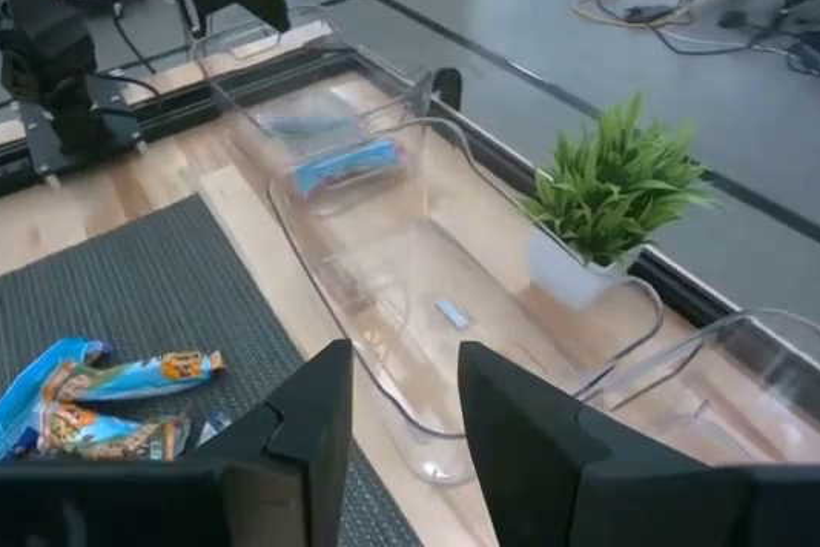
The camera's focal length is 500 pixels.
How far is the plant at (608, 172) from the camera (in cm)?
34.6
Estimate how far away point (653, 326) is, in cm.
39.9
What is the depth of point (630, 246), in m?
0.352
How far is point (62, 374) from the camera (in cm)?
36.9
